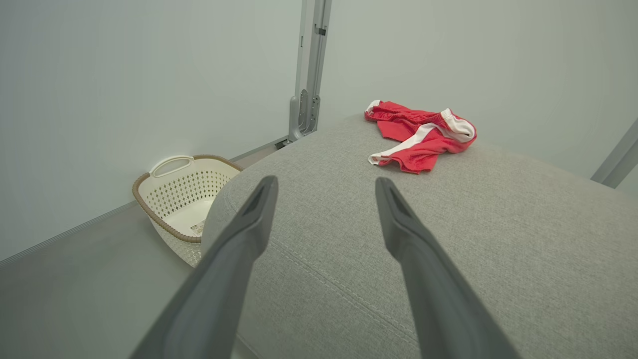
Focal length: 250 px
the spot at <276, 233> observed depth: 0.274 m
foreground pick, the spot at <186, 337> vs the garment near <423, 135>: the spot at <186, 337>
the spot at <317, 209> distance from lens: 0.293 m
the spot at <174, 89> z-depth: 0.587 m
